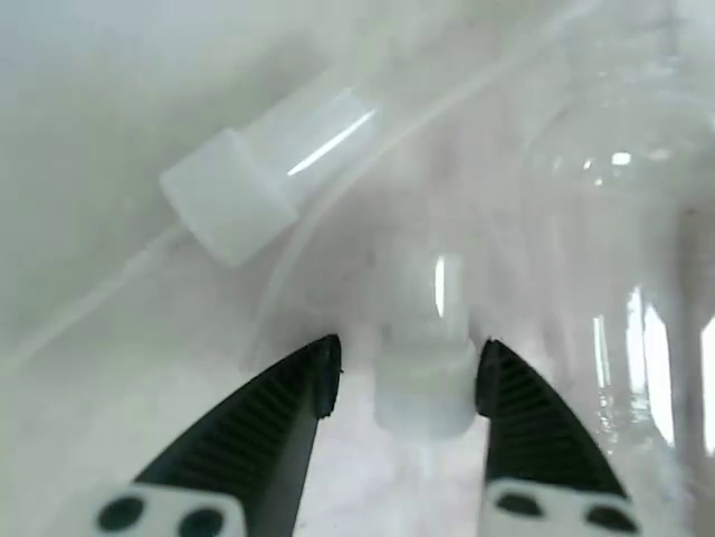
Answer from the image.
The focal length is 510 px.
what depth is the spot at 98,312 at 12.4 centimetres
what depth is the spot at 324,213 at 13.0 centimetres
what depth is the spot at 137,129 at 11.9 centimetres
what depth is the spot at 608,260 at 13.8 centimetres
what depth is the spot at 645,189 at 13.9 centimetres
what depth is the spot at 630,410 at 14.6 centimetres
